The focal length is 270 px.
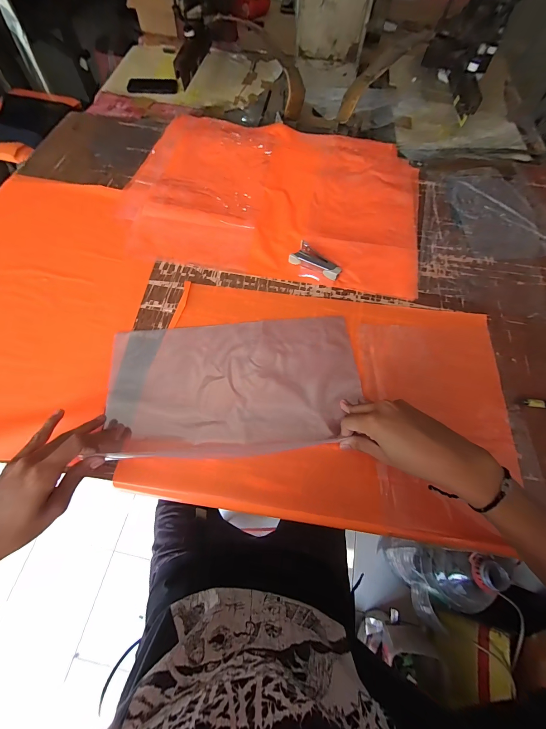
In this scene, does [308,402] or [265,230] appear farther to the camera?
[265,230]

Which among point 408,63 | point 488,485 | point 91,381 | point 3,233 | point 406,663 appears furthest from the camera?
point 408,63

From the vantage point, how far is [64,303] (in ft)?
1.481

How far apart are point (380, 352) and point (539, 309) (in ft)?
0.995

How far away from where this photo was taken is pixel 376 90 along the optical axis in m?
0.800

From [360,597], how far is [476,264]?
1165 millimetres

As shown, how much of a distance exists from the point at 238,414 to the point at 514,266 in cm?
57.2

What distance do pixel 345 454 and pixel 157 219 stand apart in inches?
20.79

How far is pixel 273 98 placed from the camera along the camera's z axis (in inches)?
30.71

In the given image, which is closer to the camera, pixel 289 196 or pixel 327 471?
pixel 327 471

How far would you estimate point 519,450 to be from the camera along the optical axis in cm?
37.4

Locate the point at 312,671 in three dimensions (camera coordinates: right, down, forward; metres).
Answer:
(0.042, 0.331, 0.300)

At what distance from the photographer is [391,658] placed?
0.751 metres

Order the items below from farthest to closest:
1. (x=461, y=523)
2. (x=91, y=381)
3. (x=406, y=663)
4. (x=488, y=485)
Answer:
(x=406, y=663), (x=91, y=381), (x=461, y=523), (x=488, y=485)

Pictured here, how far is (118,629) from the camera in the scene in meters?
1.020

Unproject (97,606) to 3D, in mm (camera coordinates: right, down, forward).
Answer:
(-642, 882, 1008)

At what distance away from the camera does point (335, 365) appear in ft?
1.348

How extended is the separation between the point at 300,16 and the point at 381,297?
789mm

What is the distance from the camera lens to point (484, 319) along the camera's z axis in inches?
17.92

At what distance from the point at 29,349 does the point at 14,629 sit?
124.5cm

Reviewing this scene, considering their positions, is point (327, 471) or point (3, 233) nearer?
point (327, 471)

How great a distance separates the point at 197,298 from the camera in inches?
17.77

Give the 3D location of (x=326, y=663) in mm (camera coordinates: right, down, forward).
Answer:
(58, 325, 302)
